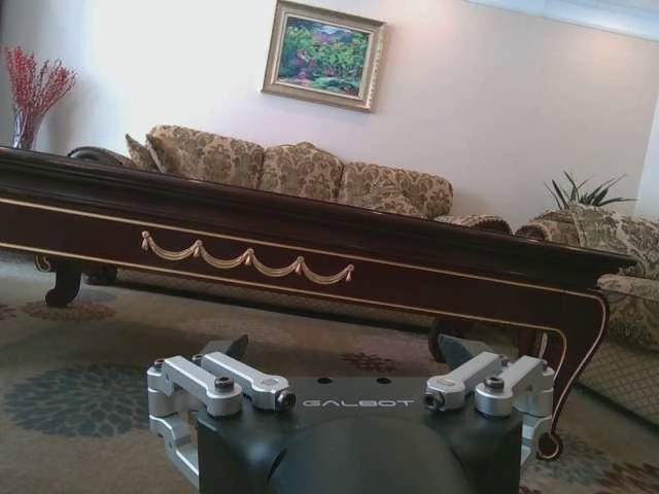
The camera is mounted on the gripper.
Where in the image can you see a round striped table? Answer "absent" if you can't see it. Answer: absent
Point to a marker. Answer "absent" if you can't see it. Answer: absent
